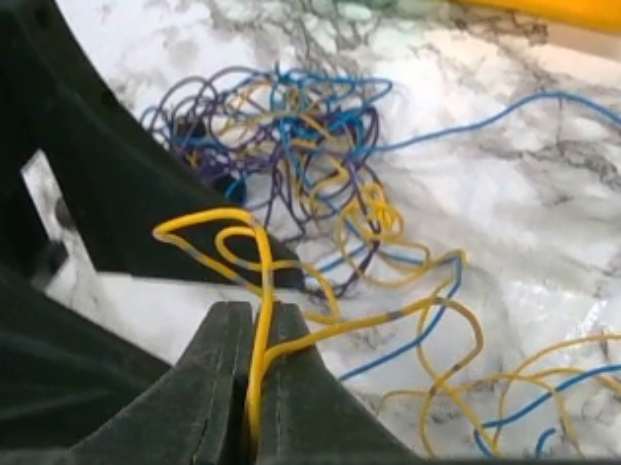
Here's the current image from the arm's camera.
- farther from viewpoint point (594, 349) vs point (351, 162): point (351, 162)
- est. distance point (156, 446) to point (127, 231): 7.1 inches
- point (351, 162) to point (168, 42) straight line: 7.8 inches
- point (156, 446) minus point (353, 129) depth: -12.5 inches
